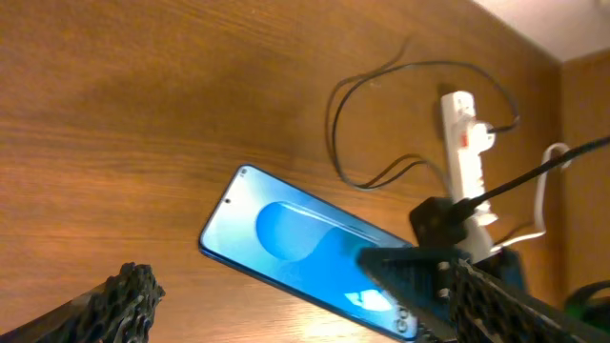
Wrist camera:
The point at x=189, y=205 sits 0.316 m from the camera.
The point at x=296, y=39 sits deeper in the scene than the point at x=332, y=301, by 0.196 m.
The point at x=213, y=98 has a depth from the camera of 0.337 m.
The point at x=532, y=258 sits 0.661 m from the camera.
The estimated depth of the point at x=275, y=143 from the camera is 0.371 m.
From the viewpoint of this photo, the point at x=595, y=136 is 0.740 m away.
